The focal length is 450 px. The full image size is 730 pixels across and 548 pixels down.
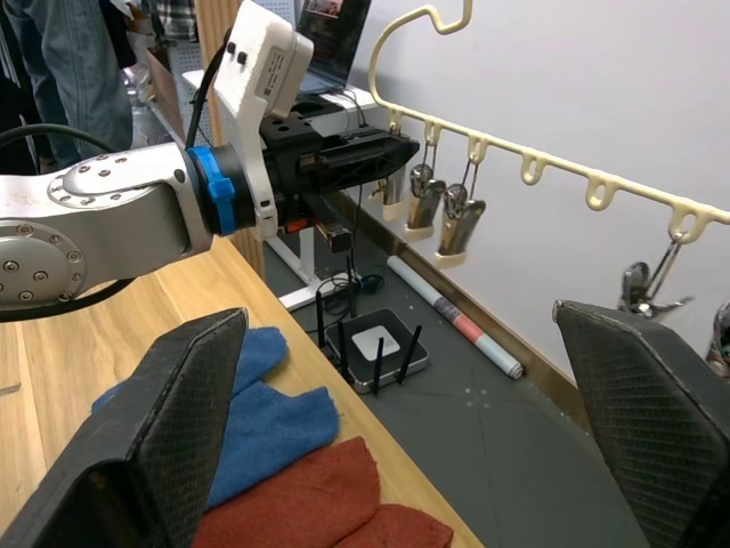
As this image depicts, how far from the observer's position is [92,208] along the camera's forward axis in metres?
0.200

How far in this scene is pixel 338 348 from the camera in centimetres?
120.3

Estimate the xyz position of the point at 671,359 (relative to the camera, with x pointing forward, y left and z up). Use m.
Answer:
(0.070, -0.049, -0.014)

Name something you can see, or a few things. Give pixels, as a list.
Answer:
- person [80, 69]

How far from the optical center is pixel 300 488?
32.2 centimetres

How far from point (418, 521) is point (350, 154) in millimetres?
251

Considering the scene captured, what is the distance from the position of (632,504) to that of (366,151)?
9.12 inches

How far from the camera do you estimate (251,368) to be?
410mm

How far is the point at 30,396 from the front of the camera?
0.387 m

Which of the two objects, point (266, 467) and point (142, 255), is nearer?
point (142, 255)

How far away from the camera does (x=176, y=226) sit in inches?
9.09

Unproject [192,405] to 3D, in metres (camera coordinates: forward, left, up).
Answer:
(0.073, 0.029, -0.022)

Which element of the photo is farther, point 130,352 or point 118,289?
point 130,352

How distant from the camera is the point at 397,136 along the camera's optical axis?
28.8cm

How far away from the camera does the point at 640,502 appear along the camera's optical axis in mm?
75

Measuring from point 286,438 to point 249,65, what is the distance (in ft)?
0.882
